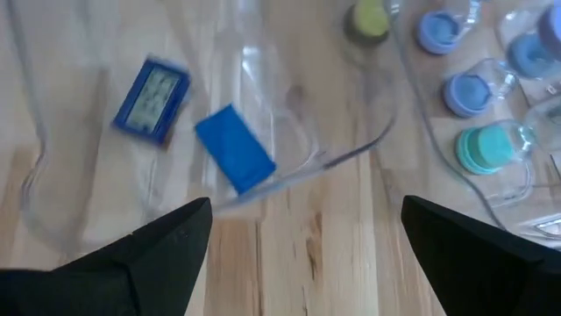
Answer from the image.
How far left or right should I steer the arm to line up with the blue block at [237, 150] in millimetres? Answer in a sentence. That's 47 mm left.
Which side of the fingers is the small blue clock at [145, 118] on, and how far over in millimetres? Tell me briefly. Best guess: 115 mm left.
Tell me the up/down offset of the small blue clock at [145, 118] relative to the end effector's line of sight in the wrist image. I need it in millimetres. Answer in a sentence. You need 10 mm up.
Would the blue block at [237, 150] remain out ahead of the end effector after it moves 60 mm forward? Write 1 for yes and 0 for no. 1
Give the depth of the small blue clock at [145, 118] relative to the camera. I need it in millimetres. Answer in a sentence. The camera is 209 mm from the small blue clock at [145, 118].
